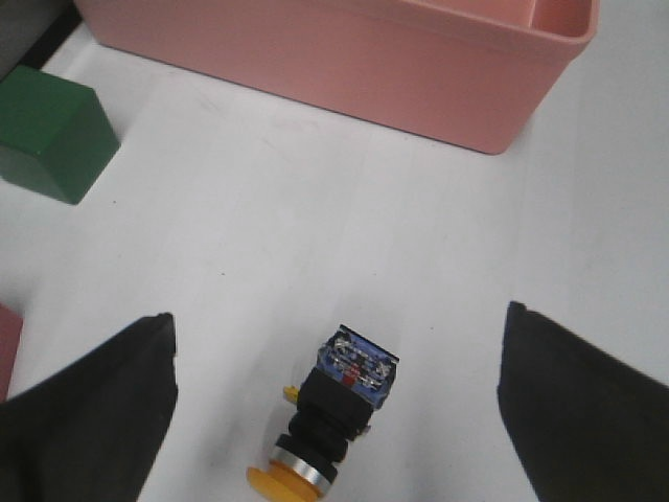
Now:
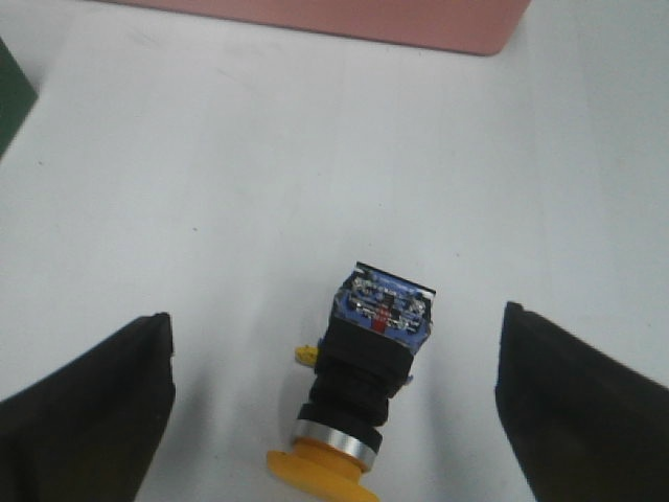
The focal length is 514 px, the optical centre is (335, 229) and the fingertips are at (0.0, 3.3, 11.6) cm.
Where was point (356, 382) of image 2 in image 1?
[323, 424]
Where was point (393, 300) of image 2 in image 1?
[364, 361]
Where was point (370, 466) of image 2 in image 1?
[325, 493]
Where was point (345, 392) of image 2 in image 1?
[313, 431]
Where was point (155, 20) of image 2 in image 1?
[220, 90]
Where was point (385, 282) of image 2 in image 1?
[360, 345]
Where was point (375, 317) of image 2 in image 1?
[347, 373]
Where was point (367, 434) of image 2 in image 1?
[325, 467]
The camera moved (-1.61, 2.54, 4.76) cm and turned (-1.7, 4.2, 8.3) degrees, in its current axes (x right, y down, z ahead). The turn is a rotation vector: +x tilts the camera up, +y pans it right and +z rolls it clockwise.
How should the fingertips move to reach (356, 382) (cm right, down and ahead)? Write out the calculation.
Same point in image 1: (323, 424)
Lens distortion: small
Without the rotation = (323, 424) rotated by (1.7, -4.2, -8.3) degrees = (313, 410)
Shift in x = 313 - 356 = -43 px
Pixels from centre = 313 - 335 = -22 px
Depth = (focal length · move right - pixels from centre · move ahead) / shift = (514 · (-1.61) - (-22) · 4.76) / (-43) = (-827.54 - (-104.72)) / (-43) = -722.82 / (-43) = 16.8 cm
Right of the camera = (x - centre x) · depth / focal length = (356 - 335) · 16.8 / 514 = 0.7 cm
Down from the camera = (y - centre y) · depth / focal length = (382 - 229) · 16.8 / 514 = 5.0 cm
Offset = (right, down, depth) - fingertips = (0.7, 5.0, 16.8) - (0.0, 3.3, 11.6) = (0.7, 1.7, 5.2) cm
Between the fingers? no
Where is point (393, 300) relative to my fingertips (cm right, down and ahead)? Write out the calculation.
Same point in image 1: (364, 361)
Lens distortion: small
Without the rotation = (364, 361) rotated by (1.7, -4.2, -8.3) degrees = (344, 342)
Shift in x = 344 - 393 = -49 px
Pixels from centre = 344 - 335 = 9 px
Depth = (focal length · move right - pixels from centre · move ahead) / shift = (514 · (-1.61) - 9 · 4.76) / (-49) = (-827.54 - 42.84) / (-49) = -870.38 / (-49) = 17.8 cm
Right of the camera = (x - centre x) · depth / focal length = (393 - 335) · 17.8 / 514 = 2.0 cm
Down from the camera = (y - centre y) · depth / focal length = (300 - 229) · 17.8 / 514 = 2.5 cm
Offset = (right, down, depth) - fingertips = (2.0, 2.5, 17.8) - (0.0, 3.3, 11.6) = (2.0, -0.8, 6.2) cm
Between the fingers? no
